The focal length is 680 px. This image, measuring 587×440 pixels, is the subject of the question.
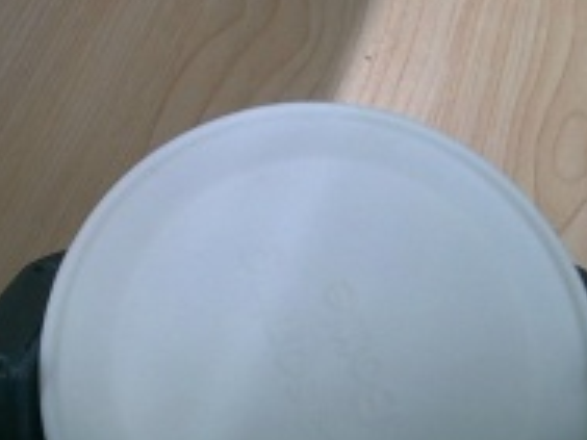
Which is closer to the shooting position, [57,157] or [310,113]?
[310,113]

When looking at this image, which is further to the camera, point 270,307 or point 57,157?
point 57,157

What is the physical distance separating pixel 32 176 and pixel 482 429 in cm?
21.8

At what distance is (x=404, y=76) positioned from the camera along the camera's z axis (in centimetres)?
27.6

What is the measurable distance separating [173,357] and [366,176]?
31 millimetres

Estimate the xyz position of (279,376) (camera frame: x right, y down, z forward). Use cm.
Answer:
(-0.2, 1.7, 7.5)

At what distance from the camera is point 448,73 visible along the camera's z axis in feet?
0.910

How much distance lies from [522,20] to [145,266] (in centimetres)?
25.0

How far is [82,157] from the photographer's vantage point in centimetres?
25.5

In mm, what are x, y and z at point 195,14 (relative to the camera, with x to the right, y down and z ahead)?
(-41, -84, 277)

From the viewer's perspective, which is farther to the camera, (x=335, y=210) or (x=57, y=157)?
(x=57, y=157)

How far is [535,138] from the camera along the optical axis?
269 mm

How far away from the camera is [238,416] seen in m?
0.074

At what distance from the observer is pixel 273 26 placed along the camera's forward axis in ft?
0.911

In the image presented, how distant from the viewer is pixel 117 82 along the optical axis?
10.45 inches

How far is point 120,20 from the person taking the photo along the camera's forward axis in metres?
0.275

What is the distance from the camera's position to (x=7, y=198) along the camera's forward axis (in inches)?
9.85

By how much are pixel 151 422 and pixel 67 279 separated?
2.0 cm

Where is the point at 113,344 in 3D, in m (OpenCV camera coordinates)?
(-0.021, 0.014, 0.076)

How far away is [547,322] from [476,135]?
0.647ft

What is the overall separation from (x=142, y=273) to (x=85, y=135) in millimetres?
195
